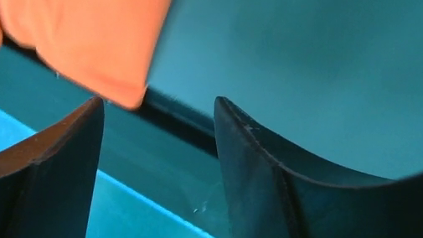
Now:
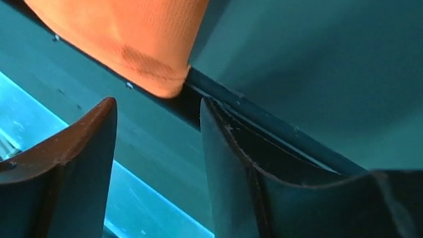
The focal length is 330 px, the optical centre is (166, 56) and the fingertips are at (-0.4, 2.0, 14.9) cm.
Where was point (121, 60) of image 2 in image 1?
[105, 85]
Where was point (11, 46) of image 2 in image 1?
[13, 86]
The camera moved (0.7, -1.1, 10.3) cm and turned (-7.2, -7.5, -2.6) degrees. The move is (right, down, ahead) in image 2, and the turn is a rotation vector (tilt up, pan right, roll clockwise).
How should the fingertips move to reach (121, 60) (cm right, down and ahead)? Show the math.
In image 1: (105, 85)
Lens distortion: small
Corrected for the turn = (105, 85) rotated by (7.2, 7.5, 2.6) degrees = (149, 42)
Parallax in x = 149 − 121 = 28 px
Pixels from centre = 149 − 166 = -17 px
Depth = (focal length × move right − pixels from centre × move ahead) / parallax = (330 × 0.7 − (-17) × 10.3) / 28 = (231 − (-175.1)) / 28 = 406.1 / 28 = 14.5 cm
Right of the camera = (x − centre x) × depth / focal length = (121 − 166) × 14.5 / 330 = -2.0 cm
Down from the camera = (y − centre y) × depth / focal length = (60 − 56) × 14.5 / 330 = 0.2 cm
Offset = (right, down, depth) − fingertips = (-2.0, 0.2, 14.5) − (-0.4, 2.0, 14.9) = (-1.6, -1.8, -0.4) cm
Would closing now pinch that exact spot? maybe
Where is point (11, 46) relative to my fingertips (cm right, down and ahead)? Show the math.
In image 1: (13, 86)
Lens distortion: small
Corrected for the turn = (13, 86) rotated by (7.2, 7.5, 2.6) degrees = (63, 38)
Parallax in x = 63 − 11 = 52 px
Pixels from centre = 63 − 166 = -103 px
Depth = (focal length × move right − pixels from centre × move ahead) / parallax = (330 × 0.7 − (-103) × 10.3) / 52 = (231 − (-1060.9)) / 52 = 1291.9 / 52 = 24.8 cm
Right of the camera ≈ -11.8 cm
Down from the camera ≈ -0.8 cm
Offset = (right, down, depth) − fingertips = (-11.8, -0.8, 24.8) − (-0.4, 2.0, 14.9) = (-11.4, -2.8, 9.9) cm
Would closing now pinch that exact spot? no
